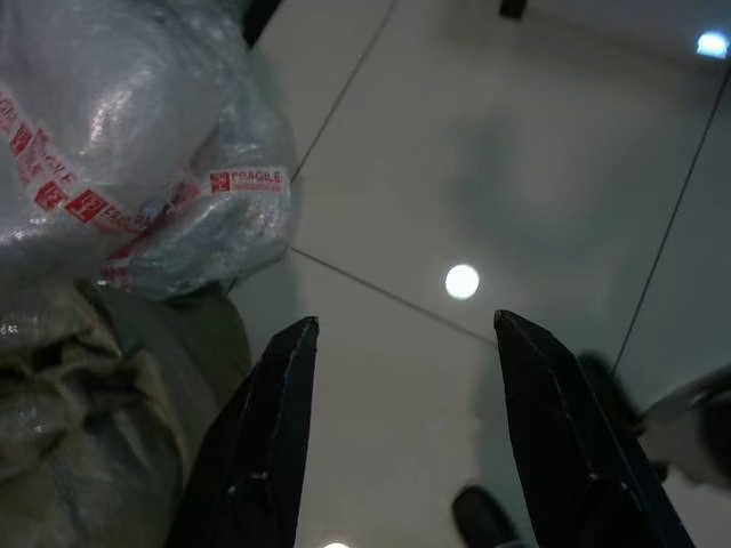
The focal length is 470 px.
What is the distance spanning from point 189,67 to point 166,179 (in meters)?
0.13

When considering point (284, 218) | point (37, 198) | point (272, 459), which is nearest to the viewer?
point (272, 459)

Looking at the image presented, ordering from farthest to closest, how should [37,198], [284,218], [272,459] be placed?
[284,218]
[37,198]
[272,459]

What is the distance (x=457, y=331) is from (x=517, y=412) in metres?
0.57

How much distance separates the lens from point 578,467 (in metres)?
0.07

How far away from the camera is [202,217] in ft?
1.87

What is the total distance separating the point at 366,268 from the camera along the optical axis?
2.266 feet

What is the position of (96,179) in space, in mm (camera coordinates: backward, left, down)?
(-471, 276, -94)

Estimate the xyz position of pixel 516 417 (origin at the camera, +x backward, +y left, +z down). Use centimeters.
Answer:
(-9.6, -3.0, 3.0)

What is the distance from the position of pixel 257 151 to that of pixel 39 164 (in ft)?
0.90

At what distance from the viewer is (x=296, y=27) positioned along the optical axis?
0.81m

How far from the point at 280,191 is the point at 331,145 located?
0.516 ft

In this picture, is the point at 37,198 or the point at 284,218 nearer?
the point at 37,198

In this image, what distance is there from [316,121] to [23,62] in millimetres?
395

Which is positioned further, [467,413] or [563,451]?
[467,413]

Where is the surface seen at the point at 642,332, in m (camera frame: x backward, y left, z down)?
(-0.644, -0.378, 0.083)

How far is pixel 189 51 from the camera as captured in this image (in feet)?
1.68

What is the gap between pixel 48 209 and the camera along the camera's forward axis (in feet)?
1.55

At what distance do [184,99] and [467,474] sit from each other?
0.58m

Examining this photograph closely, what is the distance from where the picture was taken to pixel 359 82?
77.3 cm

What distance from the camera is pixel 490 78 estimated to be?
0.81 metres

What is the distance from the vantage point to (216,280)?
67.1cm
